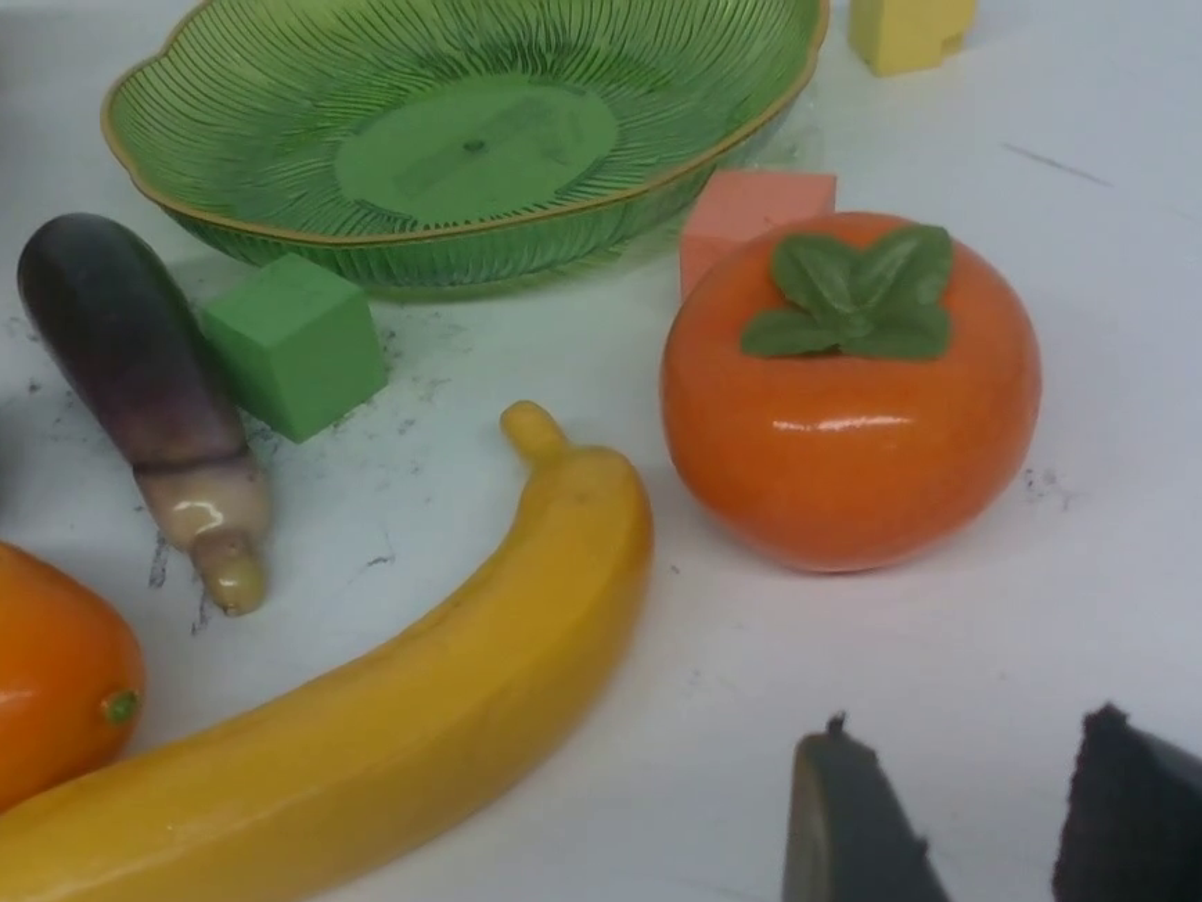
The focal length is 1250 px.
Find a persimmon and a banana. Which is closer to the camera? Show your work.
Persimmon: at (850, 351), depth: about 26.2 cm
Banana: at (241, 819), depth: about 22.5 cm
Compare the depths: 22.5 < 26.2
Answer: banana
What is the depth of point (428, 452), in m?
0.35
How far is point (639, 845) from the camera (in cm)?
25.1
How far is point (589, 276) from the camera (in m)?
0.40
